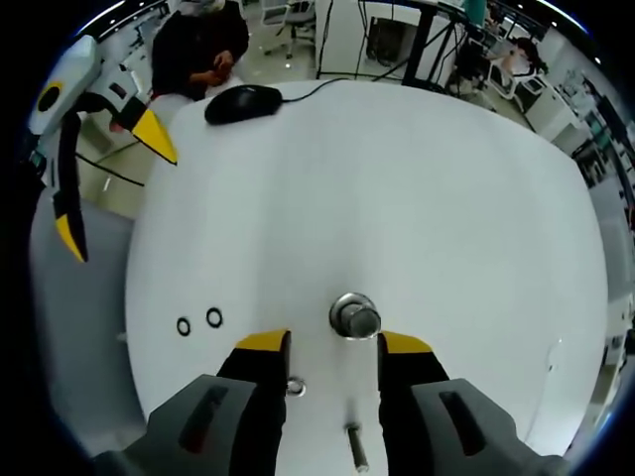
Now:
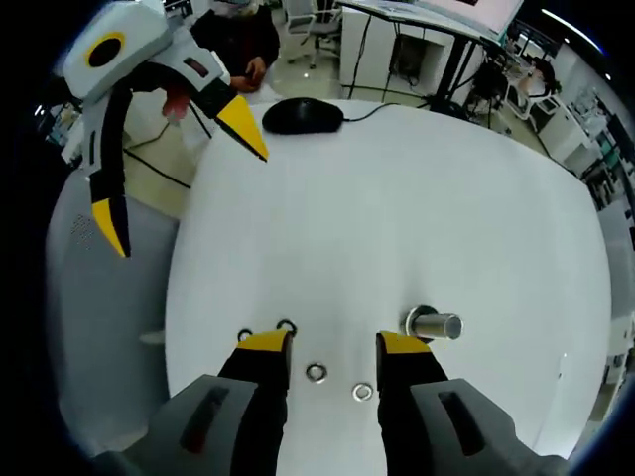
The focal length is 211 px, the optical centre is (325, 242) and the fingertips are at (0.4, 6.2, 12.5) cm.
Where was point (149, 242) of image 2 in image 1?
[110, 243]
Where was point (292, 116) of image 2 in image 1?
[232, 105]
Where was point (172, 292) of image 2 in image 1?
[130, 291]
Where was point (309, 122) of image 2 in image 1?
[248, 108]
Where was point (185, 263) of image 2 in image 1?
[141, 263]
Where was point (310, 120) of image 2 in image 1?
[249, 106]
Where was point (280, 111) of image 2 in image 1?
[220, 102]
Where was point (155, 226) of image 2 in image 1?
[112, 228]
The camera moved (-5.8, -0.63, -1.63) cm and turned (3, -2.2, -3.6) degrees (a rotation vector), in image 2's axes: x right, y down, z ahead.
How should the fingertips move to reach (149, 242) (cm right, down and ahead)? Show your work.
Same point in image 1: (110, 243)
Lens distortion: too large to triangulate
Depth by eye ≈ 18.4 cm
Right of the camera ≈ -20.8 cm
Down from the camera ≈ 0.0 cm
Offset = (right, down, depth) - fingertips = (-20.8, 0.0, 18.4) - (0.4, 6.2, 12.5) = (-21.2, -6.2, 5.9) cm
Between the fingers? no
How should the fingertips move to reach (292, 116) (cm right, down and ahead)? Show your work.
Same point in image 1: (232, 105)
Lens distortion: too large to triangulate
Depth by eye ≈ 23.7 cm
Right of the camera ≈ -4.3 cm
Down from the camera ≈ -16.4 cm
Offset = (right, down, depth) - fingertips = (-4.3, -16.4, 23.7) - (0.4, 6.2, 12.5) = (-4.7, -22.6, 11.2) cm
Between the fingers? no
